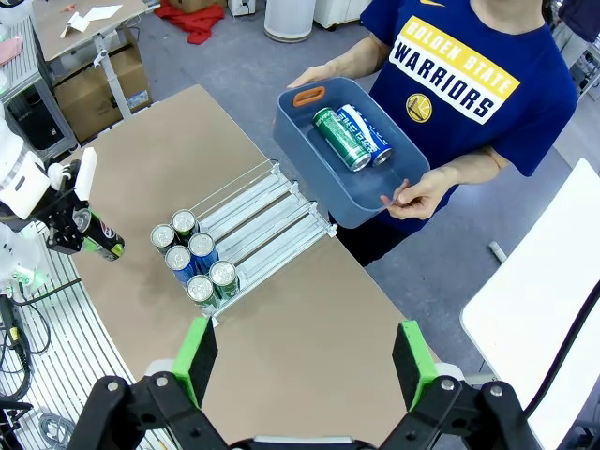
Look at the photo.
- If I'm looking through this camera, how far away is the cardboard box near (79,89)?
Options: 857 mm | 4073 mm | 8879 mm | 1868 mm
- 1868 mm
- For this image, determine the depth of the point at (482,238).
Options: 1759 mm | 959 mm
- 1759 mm
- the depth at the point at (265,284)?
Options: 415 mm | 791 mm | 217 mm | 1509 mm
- 791 mm
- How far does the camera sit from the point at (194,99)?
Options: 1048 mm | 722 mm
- 1048 mm
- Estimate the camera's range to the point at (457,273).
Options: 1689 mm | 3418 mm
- 1689 mm
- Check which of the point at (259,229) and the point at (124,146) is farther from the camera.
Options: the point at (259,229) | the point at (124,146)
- the point at (124,146)
